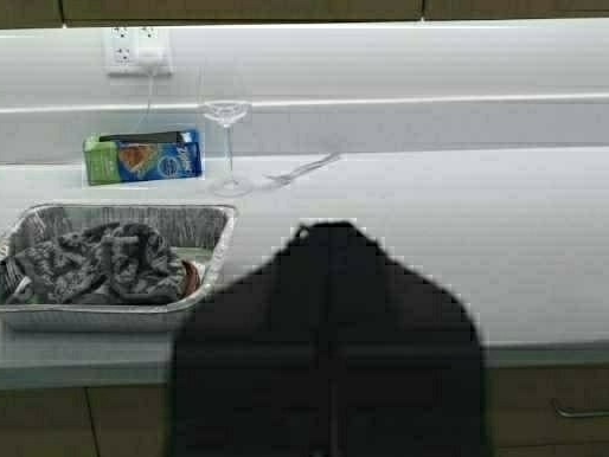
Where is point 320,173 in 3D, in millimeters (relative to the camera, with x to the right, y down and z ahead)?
(25, -87, 1196)

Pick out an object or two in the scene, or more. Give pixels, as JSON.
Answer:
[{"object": "wine glass", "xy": [228, 129]}]

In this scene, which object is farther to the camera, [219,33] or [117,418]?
[219,33]

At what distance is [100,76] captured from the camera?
3.923ft

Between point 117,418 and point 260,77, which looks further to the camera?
point 260,77

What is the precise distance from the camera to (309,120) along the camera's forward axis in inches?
48.29

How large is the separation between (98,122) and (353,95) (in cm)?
40.5

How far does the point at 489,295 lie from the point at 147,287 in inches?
15.57

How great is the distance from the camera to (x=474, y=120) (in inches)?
48.60

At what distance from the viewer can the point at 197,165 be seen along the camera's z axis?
118.0 cm

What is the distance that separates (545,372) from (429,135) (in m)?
0.515

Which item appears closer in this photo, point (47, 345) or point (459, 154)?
point (47, 345)

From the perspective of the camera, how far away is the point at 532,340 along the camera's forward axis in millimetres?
813

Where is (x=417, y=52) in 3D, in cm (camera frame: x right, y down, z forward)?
(17.8, -27.9, 118.7)

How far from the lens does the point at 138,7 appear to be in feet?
2.809

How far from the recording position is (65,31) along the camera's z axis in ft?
3.817

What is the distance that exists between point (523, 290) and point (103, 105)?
2.337 feet

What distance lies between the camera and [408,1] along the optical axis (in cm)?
85.3
